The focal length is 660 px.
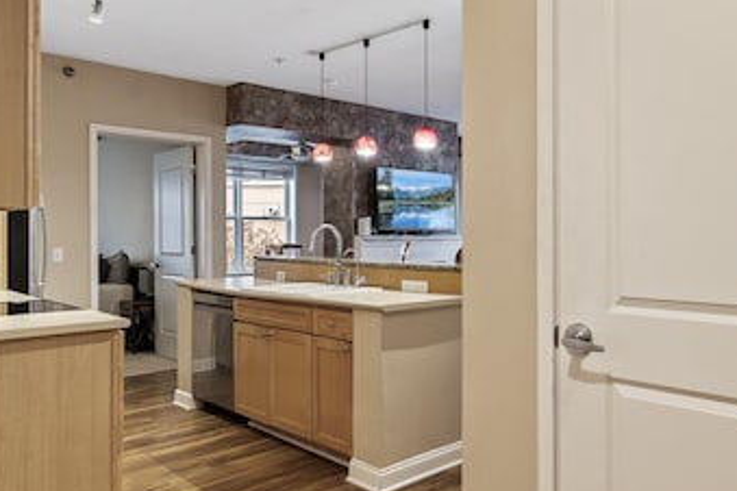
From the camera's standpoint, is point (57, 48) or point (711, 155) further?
point (57, 48)

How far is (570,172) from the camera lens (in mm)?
1655

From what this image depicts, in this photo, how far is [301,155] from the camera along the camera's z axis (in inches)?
303

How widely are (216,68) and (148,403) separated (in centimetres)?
268

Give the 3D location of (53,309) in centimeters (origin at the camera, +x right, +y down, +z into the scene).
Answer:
(-142, 29, 325)

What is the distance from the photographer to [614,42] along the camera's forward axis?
155 centimetres

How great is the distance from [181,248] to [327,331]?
3.52m

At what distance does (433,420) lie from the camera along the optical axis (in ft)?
10.8

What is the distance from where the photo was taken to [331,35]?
4.67 m

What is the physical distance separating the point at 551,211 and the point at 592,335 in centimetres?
34

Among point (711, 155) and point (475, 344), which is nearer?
point (711, 155)

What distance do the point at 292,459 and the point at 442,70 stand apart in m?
3.51

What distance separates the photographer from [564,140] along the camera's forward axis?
1.67 metres

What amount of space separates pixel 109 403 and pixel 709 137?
7.90 feet

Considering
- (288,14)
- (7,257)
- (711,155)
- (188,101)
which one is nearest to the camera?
(711,155)

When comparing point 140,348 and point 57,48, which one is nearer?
point 57,48

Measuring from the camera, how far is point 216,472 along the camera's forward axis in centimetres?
345

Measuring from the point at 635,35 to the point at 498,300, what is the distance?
0.82m

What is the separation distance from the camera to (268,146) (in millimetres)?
7370

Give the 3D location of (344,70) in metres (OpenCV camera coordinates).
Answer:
(-0.18, -1.49, 5.61)

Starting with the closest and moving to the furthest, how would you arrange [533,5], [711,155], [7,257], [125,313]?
[711,155], [533,5], [7,257], [125,313]

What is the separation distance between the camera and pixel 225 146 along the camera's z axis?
632 cm

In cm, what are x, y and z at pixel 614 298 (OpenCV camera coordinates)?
(62, 13, 158)
